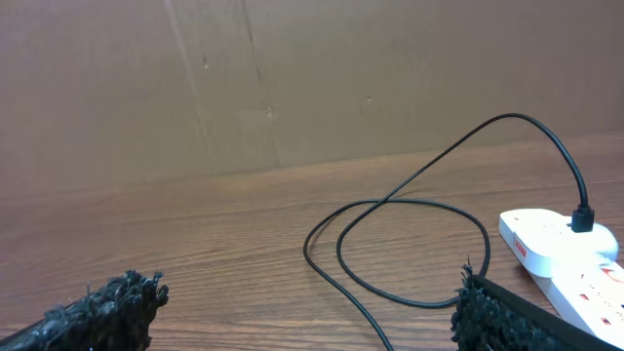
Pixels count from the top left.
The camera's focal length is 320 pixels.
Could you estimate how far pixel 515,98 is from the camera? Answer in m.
0.552
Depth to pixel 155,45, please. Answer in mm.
588
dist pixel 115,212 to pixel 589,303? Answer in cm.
70.3
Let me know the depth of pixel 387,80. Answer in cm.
56.5
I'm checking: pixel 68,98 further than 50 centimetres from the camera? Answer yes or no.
Yes
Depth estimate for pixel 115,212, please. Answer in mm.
615
